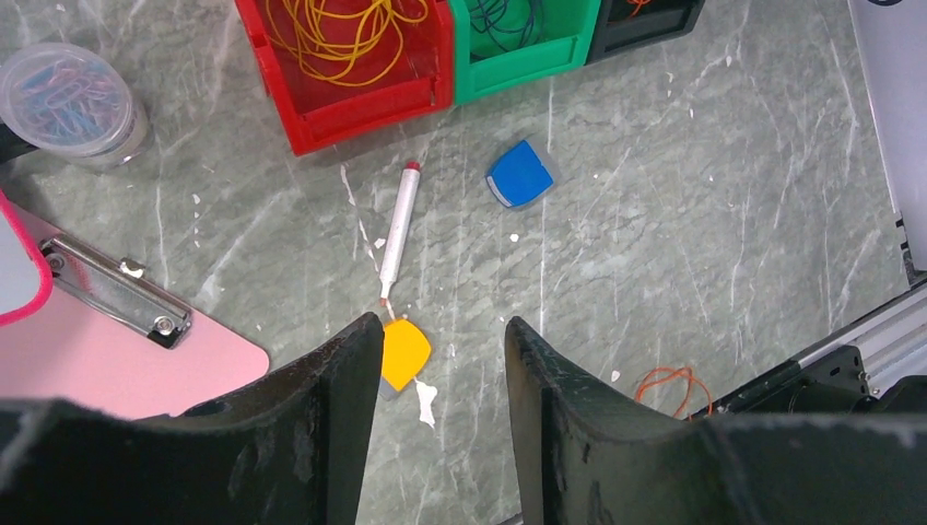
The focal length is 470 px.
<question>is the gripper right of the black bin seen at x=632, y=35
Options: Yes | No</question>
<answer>No</answer>
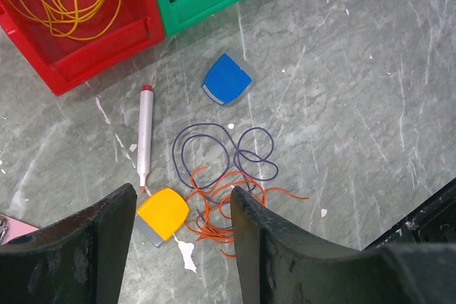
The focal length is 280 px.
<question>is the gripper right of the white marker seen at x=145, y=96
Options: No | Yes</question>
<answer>Yes</answer>
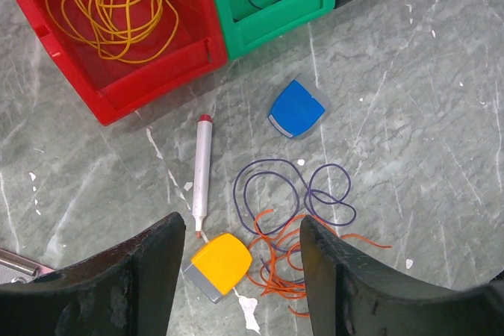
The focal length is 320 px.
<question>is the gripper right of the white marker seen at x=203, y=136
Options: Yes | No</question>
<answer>Yes</answer>
